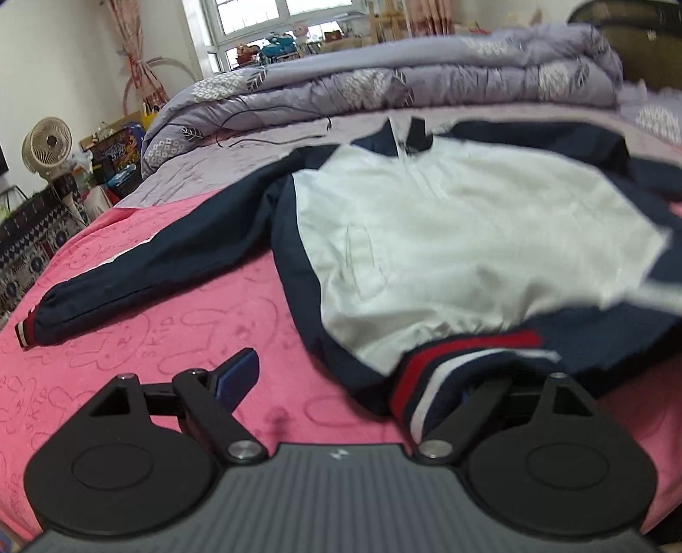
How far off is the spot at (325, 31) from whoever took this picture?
around 1.969 m
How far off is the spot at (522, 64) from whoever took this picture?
around 0.778 m
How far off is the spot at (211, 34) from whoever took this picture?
around 2.278 m
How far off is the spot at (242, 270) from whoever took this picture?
around 0.316 m
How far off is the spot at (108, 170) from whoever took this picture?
around 1.459 m
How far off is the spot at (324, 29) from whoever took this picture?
around 2.218 m
